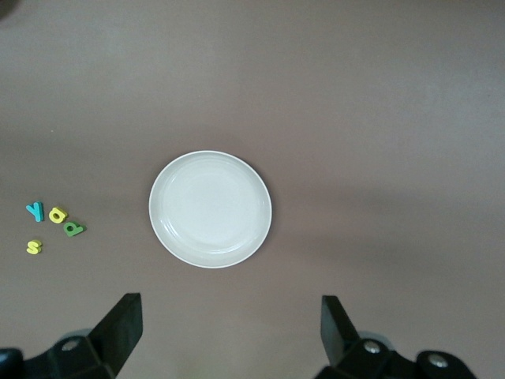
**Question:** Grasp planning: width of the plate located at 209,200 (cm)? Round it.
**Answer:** 20 cm wide.

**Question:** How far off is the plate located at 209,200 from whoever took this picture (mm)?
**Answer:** Looks like 508 mm.

